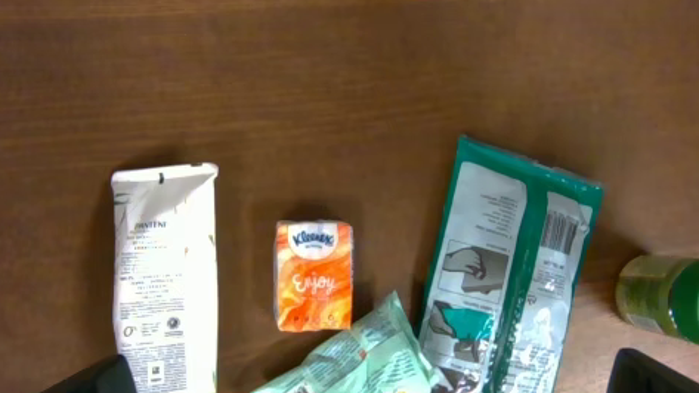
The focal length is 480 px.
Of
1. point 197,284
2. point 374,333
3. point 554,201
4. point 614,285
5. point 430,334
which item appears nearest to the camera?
point 197,284

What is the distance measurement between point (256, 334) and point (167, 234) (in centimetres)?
9.9

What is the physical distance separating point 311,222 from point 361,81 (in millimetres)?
120

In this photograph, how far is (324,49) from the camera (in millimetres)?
374

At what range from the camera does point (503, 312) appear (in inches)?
14.50

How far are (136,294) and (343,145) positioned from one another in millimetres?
176

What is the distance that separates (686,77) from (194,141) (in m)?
0.451

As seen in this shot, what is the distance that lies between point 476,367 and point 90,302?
280 millimetres

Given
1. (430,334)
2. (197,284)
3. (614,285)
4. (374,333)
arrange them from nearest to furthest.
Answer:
(197,284) < (374,333) < (430,334) < (614,285)

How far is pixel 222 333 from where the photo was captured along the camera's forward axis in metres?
0.345

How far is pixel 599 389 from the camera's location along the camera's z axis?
404 millimetres

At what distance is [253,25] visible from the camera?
1.194ft

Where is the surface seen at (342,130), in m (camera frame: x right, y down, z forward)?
(-0.005, -0.050, 0.372)

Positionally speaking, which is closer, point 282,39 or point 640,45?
point 282,39

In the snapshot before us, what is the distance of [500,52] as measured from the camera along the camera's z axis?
404 millimetres

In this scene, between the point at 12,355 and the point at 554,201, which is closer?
the point at 12,355

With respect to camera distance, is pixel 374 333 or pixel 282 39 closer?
pixel 374 333

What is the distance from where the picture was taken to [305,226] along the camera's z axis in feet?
1.106

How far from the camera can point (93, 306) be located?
0.330 meters

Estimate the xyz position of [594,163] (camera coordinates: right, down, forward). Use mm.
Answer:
(219, -30, 417)

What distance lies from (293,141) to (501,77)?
0.185m

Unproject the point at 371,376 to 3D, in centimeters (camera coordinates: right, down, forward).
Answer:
(1.6, 12.4, 32.8)

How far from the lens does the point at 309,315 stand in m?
0.332
